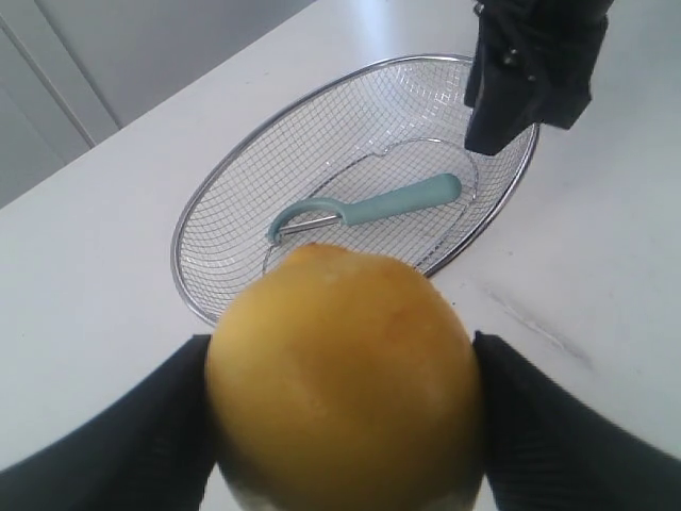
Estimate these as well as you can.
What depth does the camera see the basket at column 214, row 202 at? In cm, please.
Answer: Approximately 42.0cm
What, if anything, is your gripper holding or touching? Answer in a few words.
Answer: A round, shiny orange-yellow object
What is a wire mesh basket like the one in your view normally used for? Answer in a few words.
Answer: Holding or draining food
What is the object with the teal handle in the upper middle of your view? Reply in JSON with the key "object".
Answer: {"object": "peeler"}
